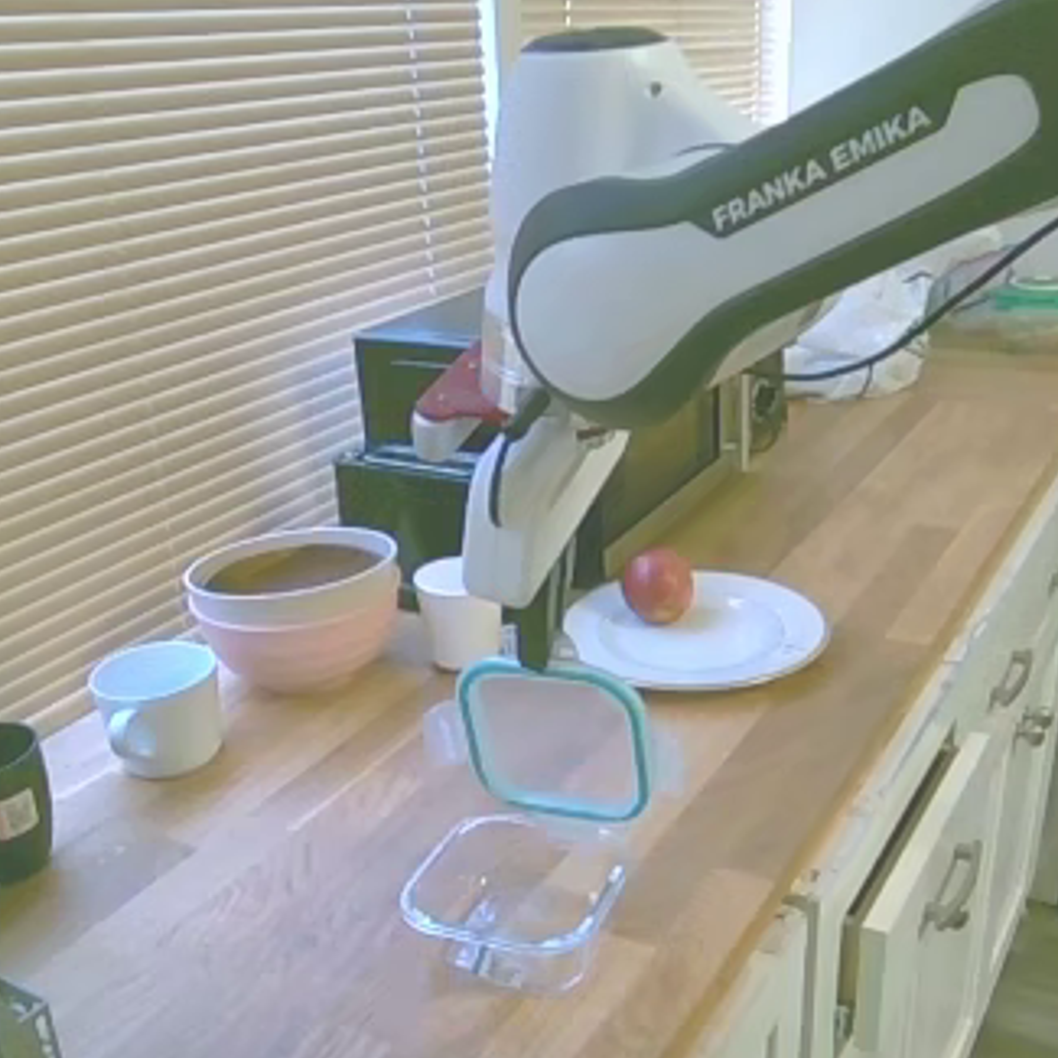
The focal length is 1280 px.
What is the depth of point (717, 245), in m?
0.462
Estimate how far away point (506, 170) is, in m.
0.592
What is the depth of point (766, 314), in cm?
46.6
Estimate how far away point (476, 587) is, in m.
0.646
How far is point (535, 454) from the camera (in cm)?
62.8
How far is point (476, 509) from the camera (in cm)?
62.5
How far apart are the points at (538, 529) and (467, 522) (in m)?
0.037
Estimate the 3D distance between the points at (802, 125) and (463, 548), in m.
0.269
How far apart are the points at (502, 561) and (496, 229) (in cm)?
15.9
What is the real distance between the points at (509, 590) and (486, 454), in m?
0.069
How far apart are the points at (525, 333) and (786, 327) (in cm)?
11.7
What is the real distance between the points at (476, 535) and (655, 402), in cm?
15.2
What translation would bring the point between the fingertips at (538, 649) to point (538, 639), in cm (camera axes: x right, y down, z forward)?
0.0, -0.6, -1.8
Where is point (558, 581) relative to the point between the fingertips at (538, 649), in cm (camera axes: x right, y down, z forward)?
1.1, -3.9, -4.5
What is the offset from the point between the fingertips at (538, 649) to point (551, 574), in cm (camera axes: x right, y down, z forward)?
0.7, -4.2, -6.0
